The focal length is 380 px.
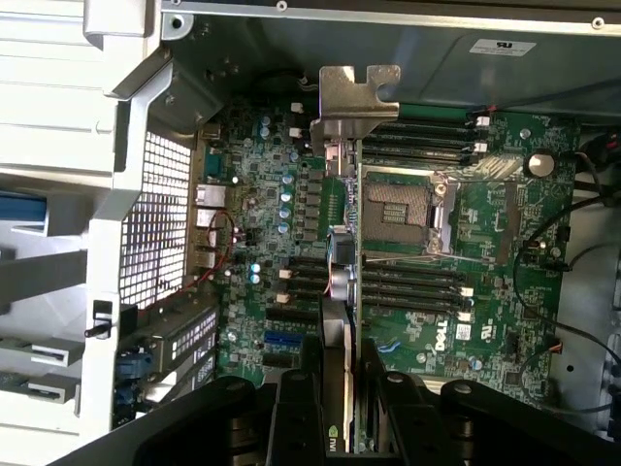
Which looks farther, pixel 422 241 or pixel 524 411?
pixel 422 241

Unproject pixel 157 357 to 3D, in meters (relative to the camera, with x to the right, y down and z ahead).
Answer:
(-0.091, 0.072, 0.228)

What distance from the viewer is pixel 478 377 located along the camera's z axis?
0.318m

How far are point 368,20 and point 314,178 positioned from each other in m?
0.157

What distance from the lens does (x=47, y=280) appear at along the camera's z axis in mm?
308

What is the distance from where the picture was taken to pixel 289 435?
0.258 ft

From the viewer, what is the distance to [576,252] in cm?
30.7

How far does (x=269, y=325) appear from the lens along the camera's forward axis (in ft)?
1.091

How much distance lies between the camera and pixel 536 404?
1.033 ft

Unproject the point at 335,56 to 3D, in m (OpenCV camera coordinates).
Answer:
(0.016, -0.114, 0.239)

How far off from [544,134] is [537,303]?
13.6 centimetres

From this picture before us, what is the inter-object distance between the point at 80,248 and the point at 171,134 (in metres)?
0.183

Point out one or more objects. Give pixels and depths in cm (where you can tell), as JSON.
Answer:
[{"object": "gpu", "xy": [343, 263]}, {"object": "CPU socket", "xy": [403, 209], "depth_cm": 31.4}]

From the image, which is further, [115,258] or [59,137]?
[59,137]

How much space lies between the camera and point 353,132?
13.6 cm

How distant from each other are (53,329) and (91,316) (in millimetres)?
232

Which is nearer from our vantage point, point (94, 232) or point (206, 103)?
point (94, 232)

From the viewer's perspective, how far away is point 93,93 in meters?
0.357
